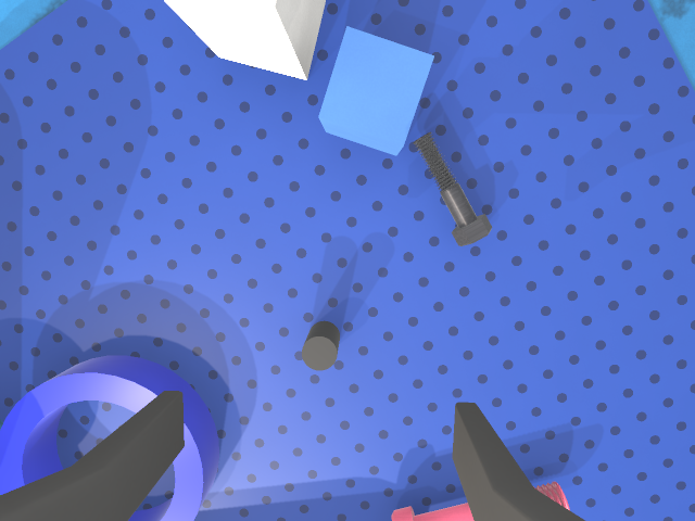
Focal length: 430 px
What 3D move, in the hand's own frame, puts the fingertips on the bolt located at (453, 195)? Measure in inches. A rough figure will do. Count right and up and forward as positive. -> 2, 2, 4
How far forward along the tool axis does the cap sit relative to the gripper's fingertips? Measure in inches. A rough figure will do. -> 4
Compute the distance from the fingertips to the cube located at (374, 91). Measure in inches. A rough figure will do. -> 5
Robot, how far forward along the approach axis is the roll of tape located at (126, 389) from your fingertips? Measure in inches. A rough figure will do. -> 4
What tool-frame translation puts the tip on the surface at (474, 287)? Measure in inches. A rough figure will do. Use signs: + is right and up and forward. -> 3, 0, 5
